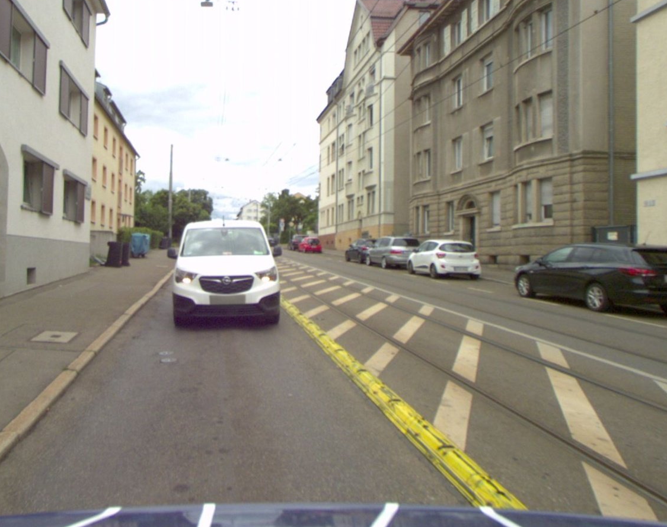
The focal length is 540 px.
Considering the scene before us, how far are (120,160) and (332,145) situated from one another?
24.4 meters

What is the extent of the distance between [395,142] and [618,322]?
29689 mm

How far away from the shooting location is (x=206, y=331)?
9.02 m

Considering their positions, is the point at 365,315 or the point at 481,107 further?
the point at 481,107

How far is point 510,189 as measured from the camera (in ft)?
81.3

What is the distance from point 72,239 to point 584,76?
17.9 metres

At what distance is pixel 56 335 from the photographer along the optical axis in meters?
7.62

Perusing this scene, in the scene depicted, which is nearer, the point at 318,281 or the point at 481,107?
the point at 318,281

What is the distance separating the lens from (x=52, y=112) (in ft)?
40.6

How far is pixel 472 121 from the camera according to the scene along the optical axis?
28.3 m

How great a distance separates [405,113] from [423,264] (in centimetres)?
2063

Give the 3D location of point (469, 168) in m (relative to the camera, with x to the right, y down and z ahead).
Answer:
(6.25, -4.74, 28.60)

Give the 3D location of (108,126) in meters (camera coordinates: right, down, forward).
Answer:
(-15.05, -9.10, 33.11)

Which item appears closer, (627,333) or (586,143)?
(627,333)

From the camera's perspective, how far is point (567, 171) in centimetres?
2126

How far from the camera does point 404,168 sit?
132ft

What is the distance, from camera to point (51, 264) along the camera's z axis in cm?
1270

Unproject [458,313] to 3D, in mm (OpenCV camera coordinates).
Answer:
(2437, 1019, 12423)

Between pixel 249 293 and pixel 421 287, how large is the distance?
32.6 ft

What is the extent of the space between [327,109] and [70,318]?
2042 inches

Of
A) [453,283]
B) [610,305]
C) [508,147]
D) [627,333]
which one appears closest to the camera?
[627,333]

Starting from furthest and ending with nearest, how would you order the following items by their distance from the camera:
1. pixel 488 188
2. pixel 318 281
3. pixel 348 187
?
pixel 348 187, pixel 488 188, pixel 318 281

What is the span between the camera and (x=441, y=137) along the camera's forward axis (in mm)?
31750
